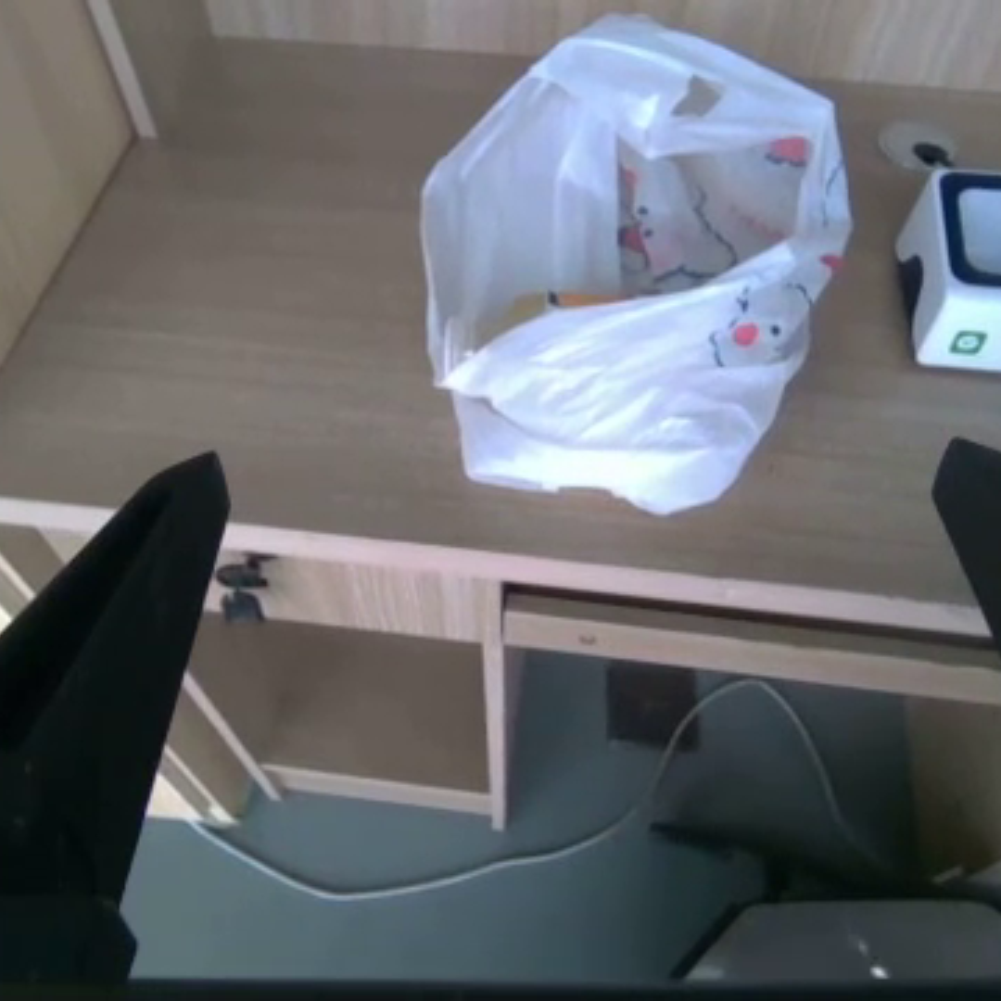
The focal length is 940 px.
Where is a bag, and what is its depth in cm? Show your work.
Position in the image: (638, 196)
Endpoints: (425, 201), (807, 336)
Size in the image = √((807 − 425)² + (336 − 201)²) = 405 px
Actual size ≈ 23.9 cm
Distance = focal length × actual size / size in the image = 940 × 23.9 / 405 = 55.5 cm
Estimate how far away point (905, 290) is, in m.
0.572
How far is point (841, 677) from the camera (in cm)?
58.5
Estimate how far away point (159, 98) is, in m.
0.676
